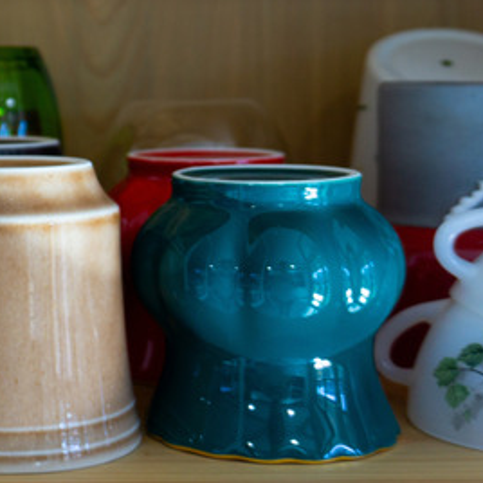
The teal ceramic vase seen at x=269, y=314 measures 9.7 cm across.
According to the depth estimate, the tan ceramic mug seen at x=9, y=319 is 53.3 cm from the camera.
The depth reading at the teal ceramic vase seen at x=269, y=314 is 53.2 cm.
